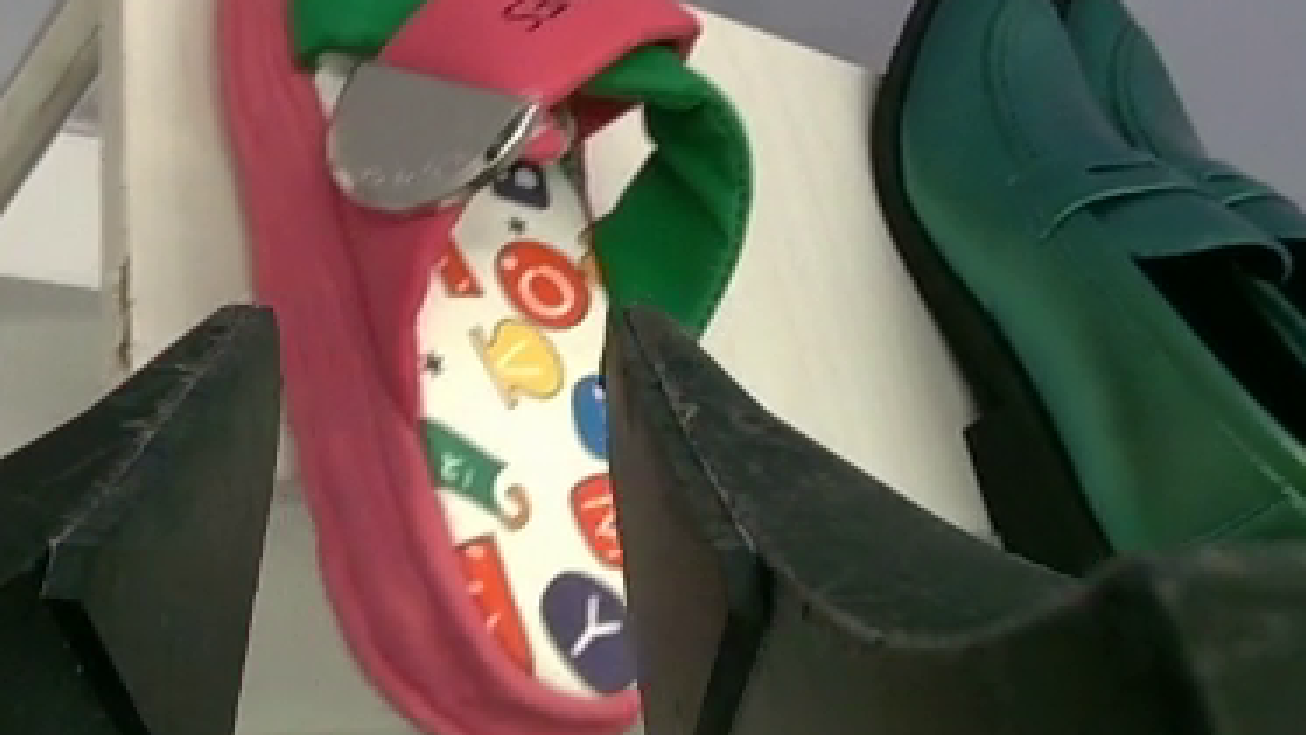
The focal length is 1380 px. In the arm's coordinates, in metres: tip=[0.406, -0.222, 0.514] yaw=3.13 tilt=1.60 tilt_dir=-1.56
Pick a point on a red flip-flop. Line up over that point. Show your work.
Red flip-flop: at (425, 54)
Where the gripper would land: below the picture
Offset right in the picture ≈ 0.044 m
Offset up in the picture ≈ 0.135 m
Picture right, in the arm's axes = (cos(yaw), sin(yaw)) = (cos(3.13), sin(3.13)) = (-1.000, 0.012)
Picture up, in the arm's axes = (-sin(yaw), cos(yaw)) = (-0.012, -1.000)
Move = offset right × picture right + offset up × picture up = 0.044 × (-1.000, 0.012) + 0.135 × (-0.012, -1.000) = (-0.046, -0.134) m
Goal = tip + move = (0.406, -0.222) + (-0.046, -0.134) = (0.360, -0.356) m
Length of the move = √((-0.046)² + (-0.134)²) = 0.142 m
Lined up to begin with (within 0.02 m)? 0.142 ≥ 0.02, so no
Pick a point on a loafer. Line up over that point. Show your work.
Loafer: at (1157, 418)
Where the gripper would land: below the picture
Offset right in the picture ≈ 0.310 m
Offset up in the picture ≈ 0.131 m
Picture right, in the arm's axes = (cos(yaw), sin(yaw)) = (cos(3.13), sin(3.13)) = (-1.000, 0.012)
Picture up, in the arm's axes = (-sin(yaw), cos(yaw)) = (-0.012, -1.000)
Move = offset right × picture right + offset up × picture up = 0.310 × (-1.000, 0.012) + 0.131 × (-0.012, -1.000) = (-0.312, -0.127) m
Goal = tip + move = (0.406, -0.222) + (-0.312, -0.127) = (0.094, -0.349) m
Length of the move = √((-0.312)² + (-0.127)²) = 0.337 m
Lined up to begin with (within 0.02 m)? 0.337 ≥ 0.02, so no
